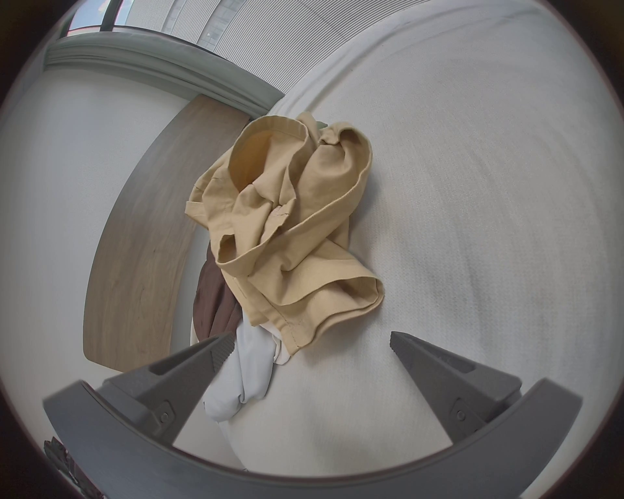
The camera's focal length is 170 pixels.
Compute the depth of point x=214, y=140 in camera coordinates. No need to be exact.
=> ~0.75 m
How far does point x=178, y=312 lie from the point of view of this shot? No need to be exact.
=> ~0.54 m
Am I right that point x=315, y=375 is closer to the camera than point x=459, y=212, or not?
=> No
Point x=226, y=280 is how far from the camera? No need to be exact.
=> ~0.24 m
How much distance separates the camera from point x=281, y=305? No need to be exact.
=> ~0.14 m
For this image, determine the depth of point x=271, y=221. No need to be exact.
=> ~0.13 m
